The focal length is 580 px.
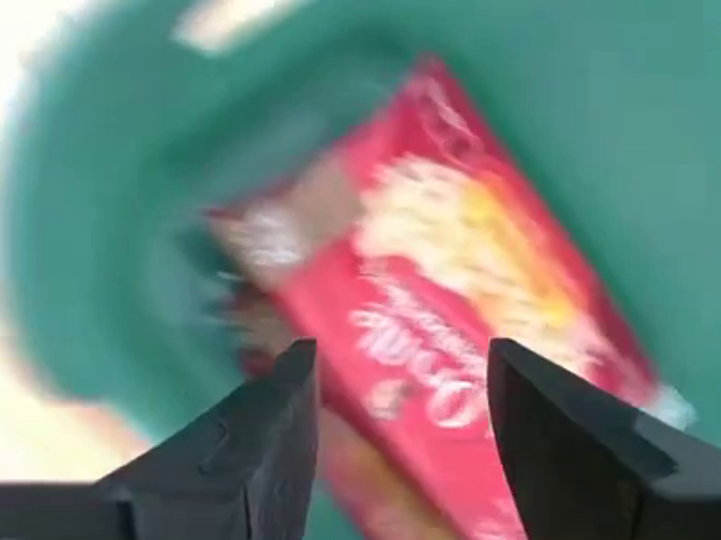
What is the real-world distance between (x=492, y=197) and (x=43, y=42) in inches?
6.30

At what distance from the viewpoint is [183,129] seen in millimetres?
203

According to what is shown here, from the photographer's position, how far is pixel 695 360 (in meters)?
0.239

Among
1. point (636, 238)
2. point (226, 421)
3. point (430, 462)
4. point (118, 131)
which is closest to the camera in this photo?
point (226, 421)

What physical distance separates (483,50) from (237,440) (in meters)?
0.176

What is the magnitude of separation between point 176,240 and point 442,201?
92mm

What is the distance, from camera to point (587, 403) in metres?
0.079

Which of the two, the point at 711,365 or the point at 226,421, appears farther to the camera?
the point at 711,365

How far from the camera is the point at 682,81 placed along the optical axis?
182mm

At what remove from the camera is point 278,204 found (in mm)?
165

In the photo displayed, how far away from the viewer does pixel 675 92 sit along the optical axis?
18.5 cm

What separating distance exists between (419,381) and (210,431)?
11.6 cm

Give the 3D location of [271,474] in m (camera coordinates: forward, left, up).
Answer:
(0.067, 0.010, -0.023)

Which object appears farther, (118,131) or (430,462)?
(118,131)

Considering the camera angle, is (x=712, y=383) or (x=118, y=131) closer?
(x=118, y=131)

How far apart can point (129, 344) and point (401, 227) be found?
0.320ft

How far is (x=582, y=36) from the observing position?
7.46 inches

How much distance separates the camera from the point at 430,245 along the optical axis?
185 millimetres

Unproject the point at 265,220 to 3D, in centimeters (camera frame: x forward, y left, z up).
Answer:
(16.4, 2.7, 1.4)

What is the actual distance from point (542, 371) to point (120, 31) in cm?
18.7

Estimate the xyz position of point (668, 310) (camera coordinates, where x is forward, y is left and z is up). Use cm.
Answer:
(23.3, -12.3, -1.6)

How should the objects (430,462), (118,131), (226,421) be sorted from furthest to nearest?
(118,131)
(430,462)
(226,421)

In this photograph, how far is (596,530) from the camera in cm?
7.0
